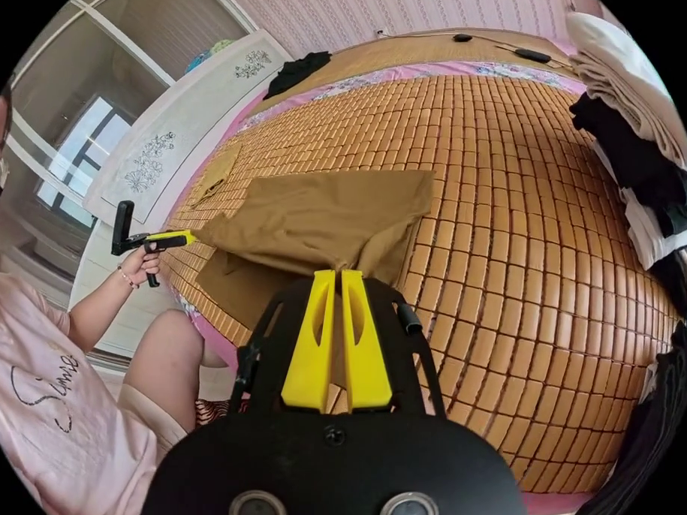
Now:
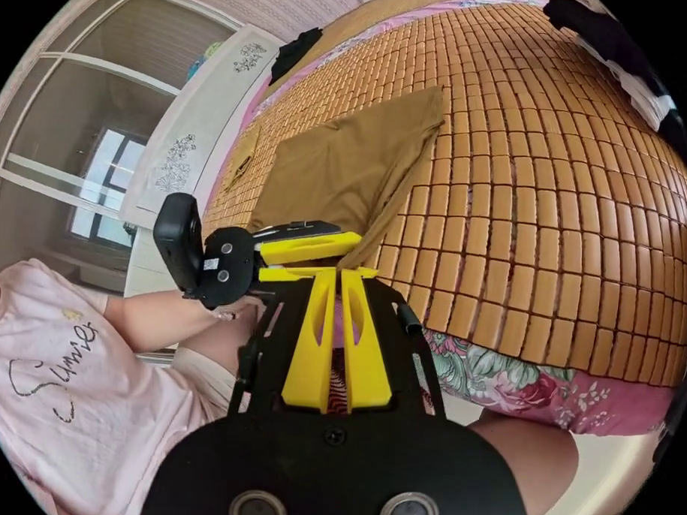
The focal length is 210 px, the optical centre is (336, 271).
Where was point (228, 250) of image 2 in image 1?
moved
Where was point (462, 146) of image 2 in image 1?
[439, 265]
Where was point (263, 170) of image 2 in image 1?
[232, 202]
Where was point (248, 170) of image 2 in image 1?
[218, 194]
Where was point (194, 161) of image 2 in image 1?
[168, 162]
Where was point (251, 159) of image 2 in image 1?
[224, 183]
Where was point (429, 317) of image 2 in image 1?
hidden
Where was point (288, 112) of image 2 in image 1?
[272, 142]
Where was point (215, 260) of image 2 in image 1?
moved
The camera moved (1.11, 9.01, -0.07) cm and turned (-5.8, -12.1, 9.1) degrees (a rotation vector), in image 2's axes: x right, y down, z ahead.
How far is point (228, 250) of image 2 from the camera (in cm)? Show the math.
In image 1: it moved, so can't triangulate
Estimated depth ≈ 19.0 cm
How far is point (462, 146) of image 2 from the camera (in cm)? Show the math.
In image 1: (439, 265)
Lens distortion: too large to triangulate
Estimated depth ≈ 18.6 cm
